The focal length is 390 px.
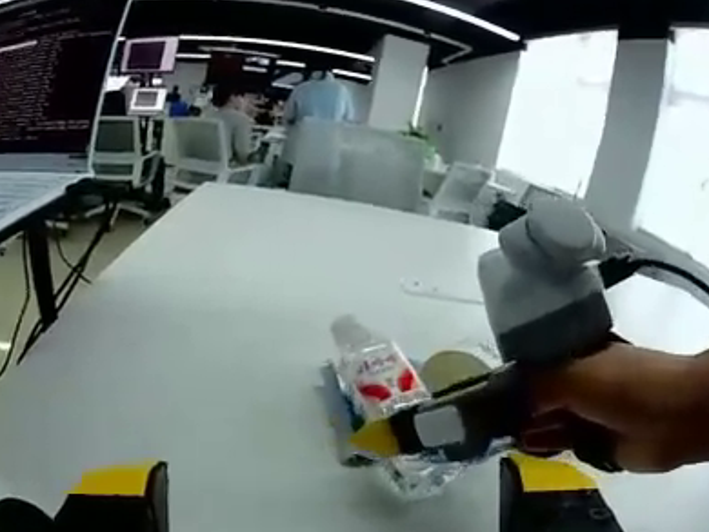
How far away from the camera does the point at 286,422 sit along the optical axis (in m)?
0.293

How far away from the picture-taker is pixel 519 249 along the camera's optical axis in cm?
18.1

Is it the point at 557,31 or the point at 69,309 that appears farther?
the point at 557,31

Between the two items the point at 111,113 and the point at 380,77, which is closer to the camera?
the point at 111,113

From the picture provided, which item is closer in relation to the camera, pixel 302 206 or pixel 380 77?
pixel 302 206

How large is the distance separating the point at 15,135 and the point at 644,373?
1.994 ft

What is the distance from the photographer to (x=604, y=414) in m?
0.146

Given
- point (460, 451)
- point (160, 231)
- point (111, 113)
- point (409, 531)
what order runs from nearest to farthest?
point (460, 451)
point (409, 531)
point (160, 231)
point (111, 113)

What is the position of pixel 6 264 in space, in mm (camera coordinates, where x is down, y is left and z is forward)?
(-85, 2303, 1790)

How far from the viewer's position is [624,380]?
0.141 m

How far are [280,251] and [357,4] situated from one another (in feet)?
16.556

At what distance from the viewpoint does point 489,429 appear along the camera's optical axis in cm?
17.4

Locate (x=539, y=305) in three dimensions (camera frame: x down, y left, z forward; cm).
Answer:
(1.8, -9.3, 17.7)

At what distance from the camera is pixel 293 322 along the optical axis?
1.461 ft

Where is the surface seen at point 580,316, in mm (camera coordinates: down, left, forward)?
(22, -113, 167)

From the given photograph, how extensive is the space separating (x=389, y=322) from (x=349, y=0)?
16.971ft

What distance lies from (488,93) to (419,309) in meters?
5.063

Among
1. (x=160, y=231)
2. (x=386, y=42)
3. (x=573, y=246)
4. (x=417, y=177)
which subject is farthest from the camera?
(x=386, y=42)

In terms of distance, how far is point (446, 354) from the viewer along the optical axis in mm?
324

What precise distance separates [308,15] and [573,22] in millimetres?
3642

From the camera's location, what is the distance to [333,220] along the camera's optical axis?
91.2 cm

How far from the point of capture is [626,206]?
97.49 inches

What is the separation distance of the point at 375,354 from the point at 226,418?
0.133 meters
